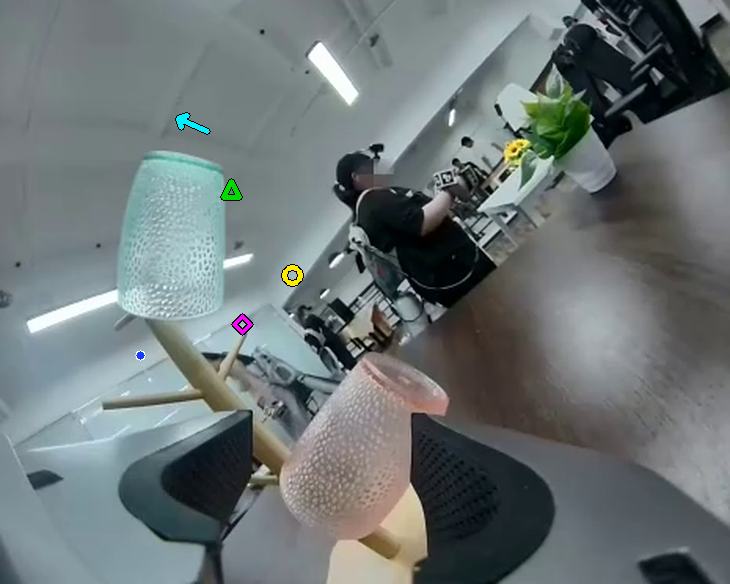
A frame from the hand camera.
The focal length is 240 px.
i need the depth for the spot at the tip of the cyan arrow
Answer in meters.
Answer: Approx. 1.75 m
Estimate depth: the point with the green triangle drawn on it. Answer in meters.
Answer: Approx. 3.23 m
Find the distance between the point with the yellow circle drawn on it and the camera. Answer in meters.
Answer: Approx. 4.89 m
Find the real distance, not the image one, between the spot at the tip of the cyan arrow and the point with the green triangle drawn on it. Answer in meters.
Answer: Approx. 1.51 m
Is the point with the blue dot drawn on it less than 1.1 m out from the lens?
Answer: No
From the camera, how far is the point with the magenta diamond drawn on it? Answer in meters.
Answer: Approx. 3.99 m
